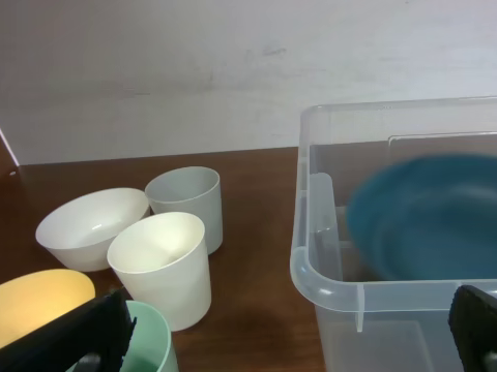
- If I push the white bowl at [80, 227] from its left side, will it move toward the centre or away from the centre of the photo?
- Toward the centre.
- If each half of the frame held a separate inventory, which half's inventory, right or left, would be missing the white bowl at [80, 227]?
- Right.
